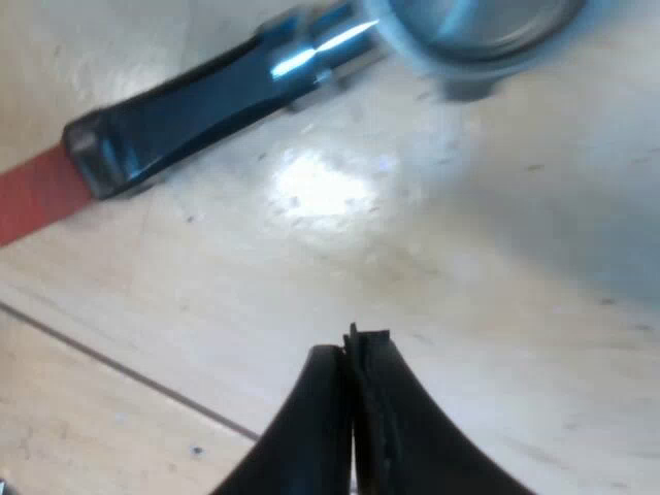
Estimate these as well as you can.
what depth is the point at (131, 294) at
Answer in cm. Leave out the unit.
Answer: 21.5
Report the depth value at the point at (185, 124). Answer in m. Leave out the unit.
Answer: 0.169
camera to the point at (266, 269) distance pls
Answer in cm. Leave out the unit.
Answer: 19.8
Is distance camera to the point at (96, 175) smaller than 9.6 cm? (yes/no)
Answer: No
